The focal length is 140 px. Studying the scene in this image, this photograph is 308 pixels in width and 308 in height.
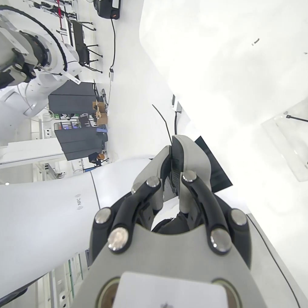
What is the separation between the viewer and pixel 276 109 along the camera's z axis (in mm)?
190

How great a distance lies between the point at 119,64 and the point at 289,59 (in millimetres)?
3228

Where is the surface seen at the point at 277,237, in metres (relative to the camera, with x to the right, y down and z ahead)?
(0.229, 0.154, 0.235)

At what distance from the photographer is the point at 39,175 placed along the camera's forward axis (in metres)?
5.57

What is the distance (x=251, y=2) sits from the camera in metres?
0.18

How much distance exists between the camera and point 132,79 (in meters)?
2.34

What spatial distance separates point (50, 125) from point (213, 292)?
649.8cm

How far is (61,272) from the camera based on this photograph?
14.471 ft

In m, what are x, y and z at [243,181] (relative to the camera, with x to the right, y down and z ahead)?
(0.192, 0.058, 0.270)

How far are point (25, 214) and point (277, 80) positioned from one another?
559 millimetres

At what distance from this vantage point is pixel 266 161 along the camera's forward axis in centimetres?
22.1

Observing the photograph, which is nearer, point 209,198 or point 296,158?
point 209,198

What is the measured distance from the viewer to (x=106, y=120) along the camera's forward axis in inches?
186.55

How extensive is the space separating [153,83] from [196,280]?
6.380 ft

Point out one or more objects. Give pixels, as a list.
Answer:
- thin black plastic zip tie [167, 127]
- clear flat plastic tray [281, 135]

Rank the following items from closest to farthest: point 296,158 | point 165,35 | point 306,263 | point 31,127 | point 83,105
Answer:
point 296,158
point 306,263
point 165,35
point 83,105
point 31,127

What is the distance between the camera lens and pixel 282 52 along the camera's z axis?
6.55 inches

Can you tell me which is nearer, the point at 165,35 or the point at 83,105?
the point at 165,35
